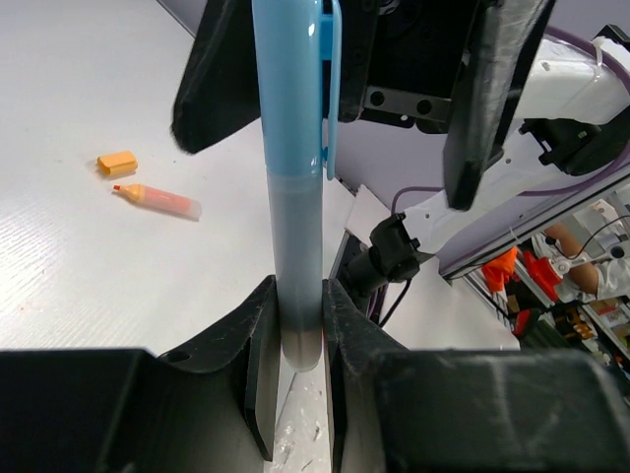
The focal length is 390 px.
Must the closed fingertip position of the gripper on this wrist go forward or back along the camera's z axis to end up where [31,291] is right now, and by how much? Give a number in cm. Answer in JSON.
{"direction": "forward", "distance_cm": 16.8}

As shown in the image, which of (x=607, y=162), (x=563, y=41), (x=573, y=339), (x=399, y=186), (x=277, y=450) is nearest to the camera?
(x=277, y=450)

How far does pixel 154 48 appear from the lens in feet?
2.025

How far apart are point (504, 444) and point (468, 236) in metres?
0.904

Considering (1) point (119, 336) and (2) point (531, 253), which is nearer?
(1) point (119, 336)

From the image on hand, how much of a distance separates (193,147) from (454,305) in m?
0.857

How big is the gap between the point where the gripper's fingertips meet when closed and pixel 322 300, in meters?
0.036

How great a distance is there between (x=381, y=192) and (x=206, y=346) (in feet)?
2.674

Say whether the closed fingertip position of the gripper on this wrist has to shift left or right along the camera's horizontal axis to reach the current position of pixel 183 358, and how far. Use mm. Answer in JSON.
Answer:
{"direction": "left", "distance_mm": 20}

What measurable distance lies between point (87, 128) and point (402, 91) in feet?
1.379

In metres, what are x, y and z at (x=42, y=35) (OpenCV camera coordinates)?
(-0.342, -0.256, 0.474)

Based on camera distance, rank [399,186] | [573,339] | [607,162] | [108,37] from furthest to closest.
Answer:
1. [573,339]
2. [399,186]
3. [108,37]
4. [607,162]

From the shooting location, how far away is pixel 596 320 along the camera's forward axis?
398.0 cm

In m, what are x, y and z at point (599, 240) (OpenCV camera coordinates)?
(0.635, -0.003, 0.858)

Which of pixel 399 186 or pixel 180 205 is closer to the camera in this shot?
pixel 180 205

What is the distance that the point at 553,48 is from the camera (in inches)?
12.49

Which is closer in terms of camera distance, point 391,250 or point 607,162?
point 607,162

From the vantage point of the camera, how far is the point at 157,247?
0.423m

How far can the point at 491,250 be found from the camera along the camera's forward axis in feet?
2.813

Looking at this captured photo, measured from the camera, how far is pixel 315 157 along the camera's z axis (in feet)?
0.312

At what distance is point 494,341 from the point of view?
0.923 meters

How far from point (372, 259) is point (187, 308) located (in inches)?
11.82

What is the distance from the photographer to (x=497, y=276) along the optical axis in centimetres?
112.2

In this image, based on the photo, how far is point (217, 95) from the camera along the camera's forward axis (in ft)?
0.364

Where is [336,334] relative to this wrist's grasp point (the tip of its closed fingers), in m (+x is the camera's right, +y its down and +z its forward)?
(0.010, 0.005, -0.061)

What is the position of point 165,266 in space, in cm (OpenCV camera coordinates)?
(-16.5, 2.7, 41.8)

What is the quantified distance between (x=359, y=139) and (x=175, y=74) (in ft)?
1.228
